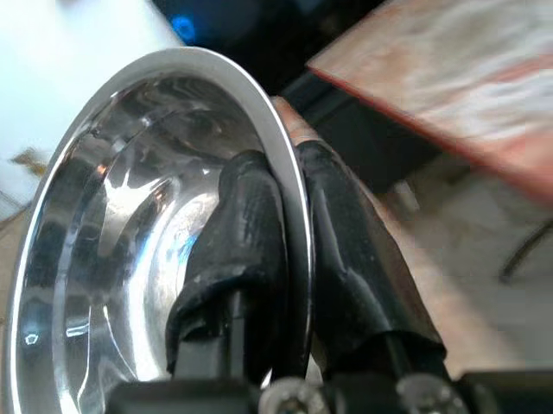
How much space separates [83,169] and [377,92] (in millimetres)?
385

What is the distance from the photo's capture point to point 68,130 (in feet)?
0.473

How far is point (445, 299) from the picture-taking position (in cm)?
18.6

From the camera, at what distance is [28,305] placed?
0.493 feet

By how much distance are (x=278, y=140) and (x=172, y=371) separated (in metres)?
0.051

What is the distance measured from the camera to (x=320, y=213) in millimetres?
63

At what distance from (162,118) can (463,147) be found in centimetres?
22.0

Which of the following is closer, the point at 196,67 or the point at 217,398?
the point at 217,398

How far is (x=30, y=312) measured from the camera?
0.150m

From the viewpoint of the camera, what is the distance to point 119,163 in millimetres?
153

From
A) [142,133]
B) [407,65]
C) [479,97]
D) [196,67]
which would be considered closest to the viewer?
[196,67]

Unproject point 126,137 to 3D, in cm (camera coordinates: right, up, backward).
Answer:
(-6.2, 2.7, -14.7)

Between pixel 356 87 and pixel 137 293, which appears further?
pixel 356 87

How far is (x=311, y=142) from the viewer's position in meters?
0.086

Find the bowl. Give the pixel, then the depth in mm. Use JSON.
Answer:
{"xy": [130, 223], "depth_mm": 159}

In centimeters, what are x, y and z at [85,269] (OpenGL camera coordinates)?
(-8.7, -3.2, -16.0)

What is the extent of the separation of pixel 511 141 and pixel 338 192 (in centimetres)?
22.3

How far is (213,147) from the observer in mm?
137
